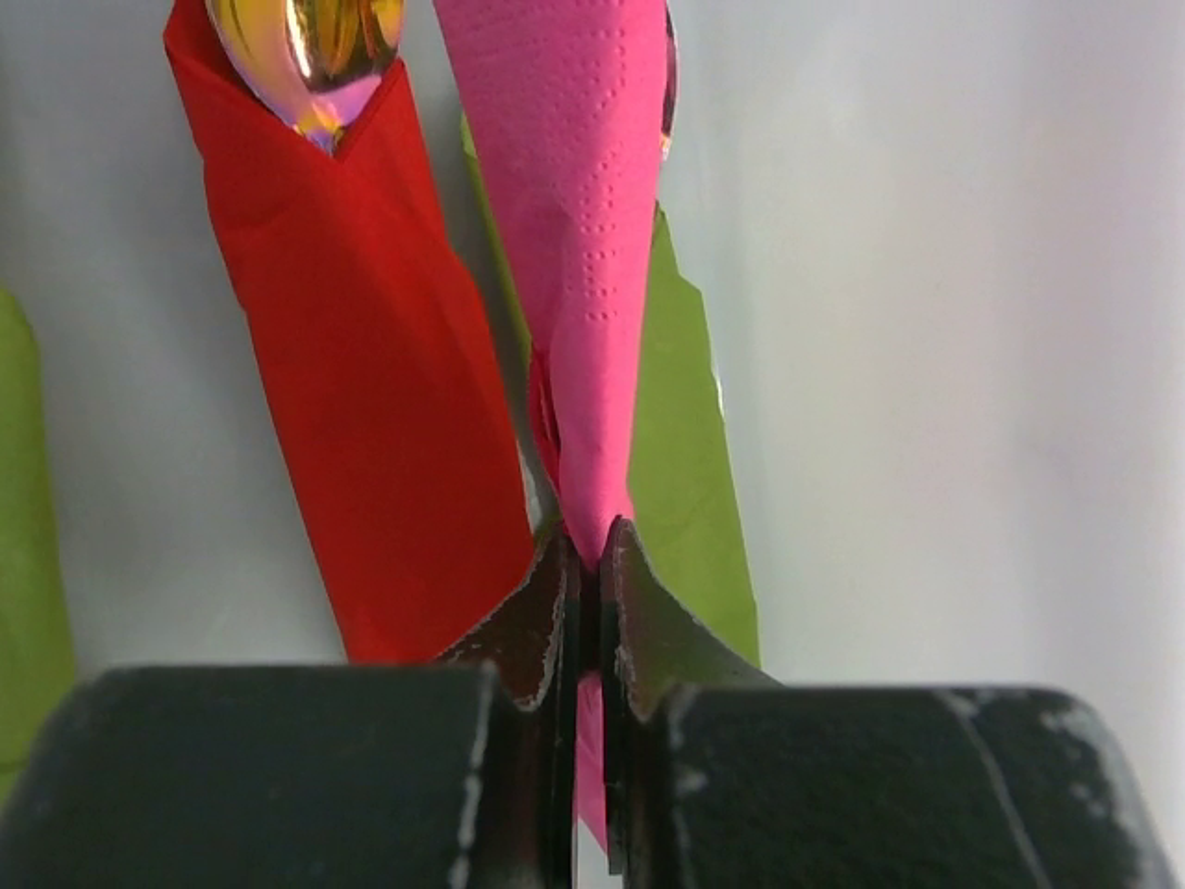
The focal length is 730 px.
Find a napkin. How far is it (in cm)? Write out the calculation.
Pixel: (356, 291)
Edges: (255, 344), (469, 278)
Size in pixels = √((469 - 255)² + (344 - 278)²) = 224 px
Real size ≈ 4.8 cm
Depth = focal length · real size / size in pixels = 730 · 4.8 / 224 = 15.6 cm
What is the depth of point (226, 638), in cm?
17.0
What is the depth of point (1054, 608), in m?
0.359
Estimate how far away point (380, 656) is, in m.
0.173
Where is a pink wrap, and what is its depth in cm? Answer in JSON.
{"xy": [561, 78], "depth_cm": 9.2}
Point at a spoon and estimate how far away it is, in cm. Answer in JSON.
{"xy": [310, 56], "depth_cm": 14.0}
